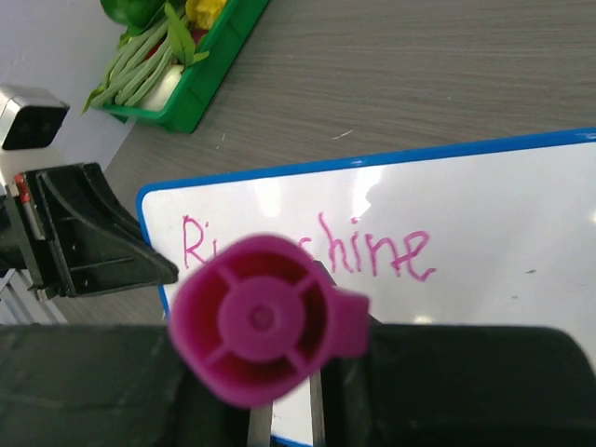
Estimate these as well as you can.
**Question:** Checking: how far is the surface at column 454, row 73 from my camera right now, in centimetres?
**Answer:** 36.4 centimeters

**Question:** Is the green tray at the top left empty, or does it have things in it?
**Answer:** The green tray has things in it.

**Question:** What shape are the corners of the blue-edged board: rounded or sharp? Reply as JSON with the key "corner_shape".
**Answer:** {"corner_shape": "rounded"}

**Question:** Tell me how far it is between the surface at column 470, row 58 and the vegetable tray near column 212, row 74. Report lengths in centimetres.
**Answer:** 35.1 centimeters

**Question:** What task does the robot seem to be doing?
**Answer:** Writing on a whiteboard with a marker

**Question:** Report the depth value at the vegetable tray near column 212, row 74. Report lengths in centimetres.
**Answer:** 53.6 centimeters

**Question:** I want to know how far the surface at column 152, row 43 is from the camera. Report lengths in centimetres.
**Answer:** 52.5 centimeters

